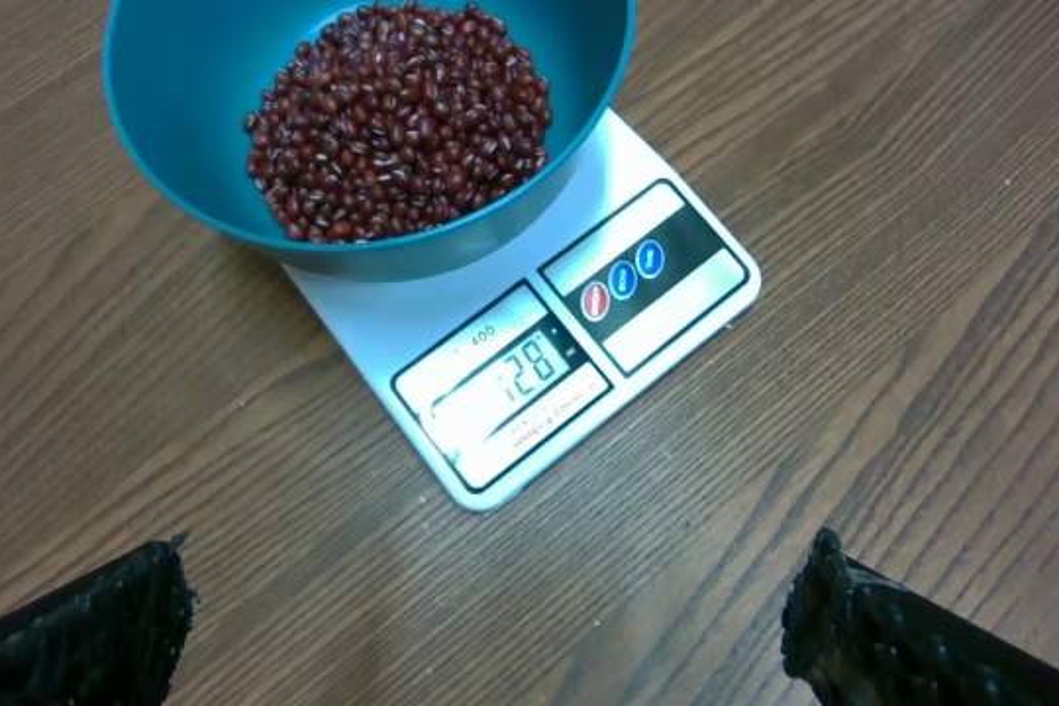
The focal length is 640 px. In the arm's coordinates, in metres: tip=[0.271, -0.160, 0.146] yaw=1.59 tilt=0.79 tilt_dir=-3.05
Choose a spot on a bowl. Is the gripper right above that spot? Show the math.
Bowl: pixel (195, 55)
Spot straight below the gripper: (524, 577)
Error right in the picture ≈ -0.119 m
Error up in the picture ≈ 0.179 m
Picture right, in the arm's axes = (cos(yaw), sin(yaw)) = (cos(1.59), sin(1.59)) = (-0.019, 1.000)
Picture up, in the arm's axes = (-sin(yaw), cos(yaw)) = (-1.000, -0.019)
Move = error right × picture right + error up × picture up = -0.119 × (-0.019, 1.000) + 0.179 × (-1.000, -0.019) = (-0.177, -0.122) m
New position = tip + move = (0.271, -0.160) + (-0.177, -0.122) = (0.094, -0.282) m
Distance to move = √((-0.177)² + (-0.122)²) = 0.215 m
Lined up (within 0.02 m)? 0.215 ≥ 0.02, so no
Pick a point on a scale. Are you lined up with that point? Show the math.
Scale: pixel (504, 350)
Spot straight below the gripper: (524, 577)
Error right in the picture ≈ -0.007 m
Error up in the picture ≈ 0.083 m
Picture right, in the arm's axes = (cos(yaw), sin(yaw)) = (cos(1.59), sin(1.59)) = (-0.019, 1.000)
Picture up, in the arm's axes = (-sin(yaw), cos(yaw)) = (-1.000, -0.019)
Move = error right × picture right + error up × picture up = -0.007 × (-0.019, 1.000) + 0.083 × (-1.000, -0.019) = (-0.083, -0.009) m
New position = tip + move = (0.271, -0.160) + (-0.083, -0.009) = (0.188, -0.169) m
Distance to move = √((-0.083)² + (-0.009)²) = 0.083 m
Lined up (within 0.02 m)? 0.083 ≥ 0.02, so no
